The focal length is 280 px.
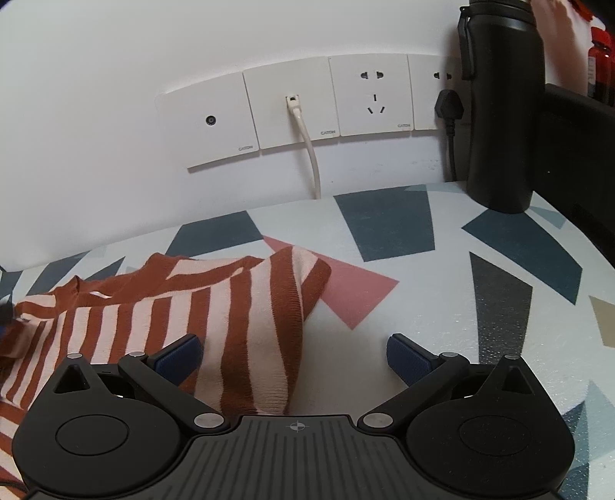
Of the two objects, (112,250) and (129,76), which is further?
(112,250)

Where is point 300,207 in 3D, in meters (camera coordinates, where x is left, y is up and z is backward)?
(-0.008, 0.063, -0.302)

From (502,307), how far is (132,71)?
0.401 metres

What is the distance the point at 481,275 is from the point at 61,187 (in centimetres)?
48.5

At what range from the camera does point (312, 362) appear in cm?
15.9

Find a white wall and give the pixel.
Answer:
[115,57]

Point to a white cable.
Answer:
(311, 161)

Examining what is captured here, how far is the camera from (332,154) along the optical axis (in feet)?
0.968

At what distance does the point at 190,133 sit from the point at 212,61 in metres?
0.082

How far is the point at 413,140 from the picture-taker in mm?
285

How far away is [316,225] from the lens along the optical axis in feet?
0.884

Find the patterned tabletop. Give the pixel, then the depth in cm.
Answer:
[441, 308], 16.9 cm

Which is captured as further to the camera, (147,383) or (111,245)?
(111,245)

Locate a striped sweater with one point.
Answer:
(238, 319)

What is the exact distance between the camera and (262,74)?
23.6 centimetres

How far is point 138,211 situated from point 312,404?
0.311 metres

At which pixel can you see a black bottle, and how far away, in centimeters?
(499,107), 18.2 centimeters

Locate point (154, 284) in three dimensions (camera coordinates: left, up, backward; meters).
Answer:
(0.120, -0.015, -0.227)

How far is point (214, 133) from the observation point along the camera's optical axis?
0.271 meters

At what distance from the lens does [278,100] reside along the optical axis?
254 mm

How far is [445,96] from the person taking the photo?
236mm

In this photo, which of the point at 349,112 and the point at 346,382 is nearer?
the point at 346,382
